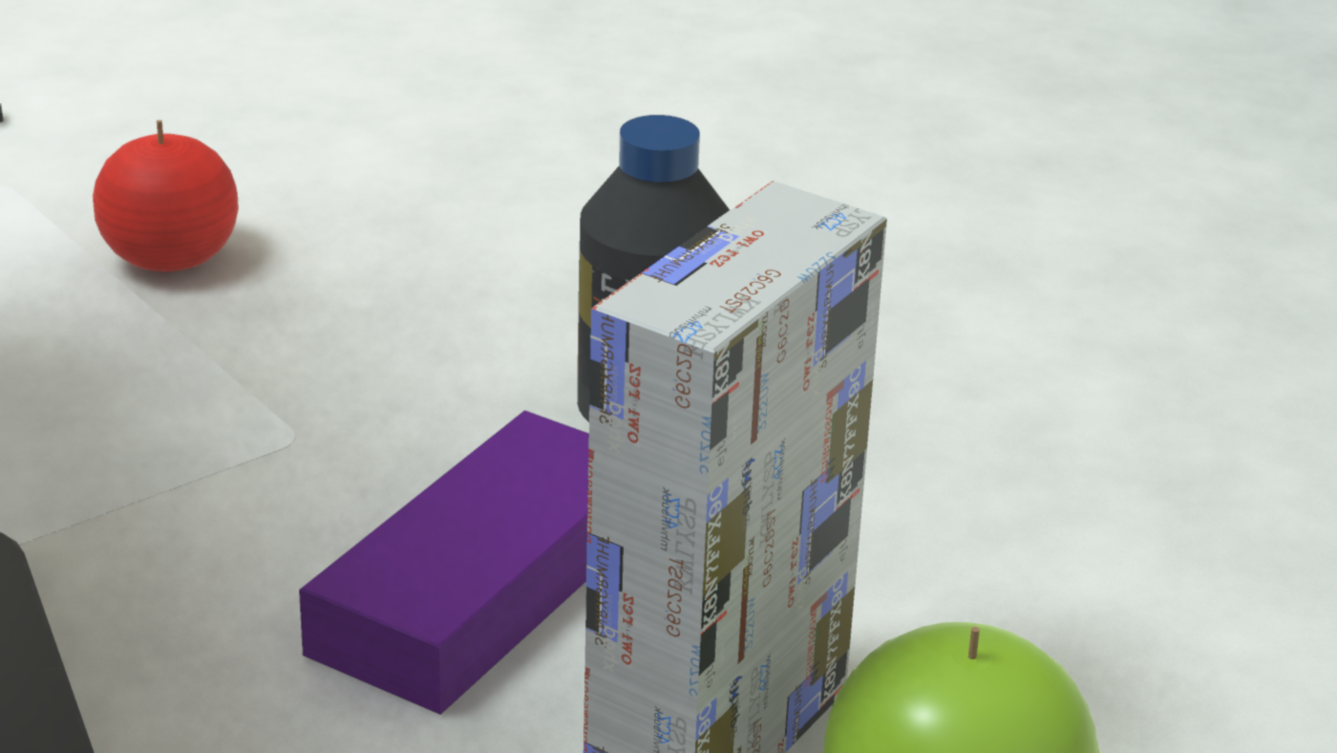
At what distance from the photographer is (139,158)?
1.051 meters

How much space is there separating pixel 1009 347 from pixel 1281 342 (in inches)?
4.53

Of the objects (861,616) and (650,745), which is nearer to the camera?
(650,745)

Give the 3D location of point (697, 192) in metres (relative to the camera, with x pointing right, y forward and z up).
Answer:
(0.011, 0.944, 0.068)

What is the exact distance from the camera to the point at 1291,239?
1.138 metres

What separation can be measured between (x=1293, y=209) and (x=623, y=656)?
0.525 metres

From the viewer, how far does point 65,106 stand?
1213mm

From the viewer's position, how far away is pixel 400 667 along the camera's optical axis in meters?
0.834

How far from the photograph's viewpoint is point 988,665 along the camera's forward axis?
2.440 feet

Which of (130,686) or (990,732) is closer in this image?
(990,732)

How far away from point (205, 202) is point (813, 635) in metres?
0.372

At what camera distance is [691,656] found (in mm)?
745

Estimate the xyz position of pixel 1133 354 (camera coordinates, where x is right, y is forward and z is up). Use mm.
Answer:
(192, 1047, 9)

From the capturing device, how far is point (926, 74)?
1.275 m

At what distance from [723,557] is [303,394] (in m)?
0.313

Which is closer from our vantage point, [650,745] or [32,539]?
[650,745]

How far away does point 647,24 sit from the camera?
1317 millimetres
